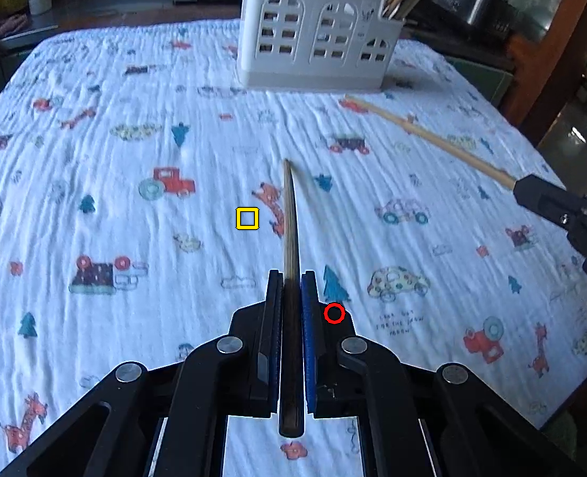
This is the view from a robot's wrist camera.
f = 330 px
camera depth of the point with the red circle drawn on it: 10.2 cm
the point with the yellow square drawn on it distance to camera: 24.0 cm
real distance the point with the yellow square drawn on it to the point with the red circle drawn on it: 15.1 cm
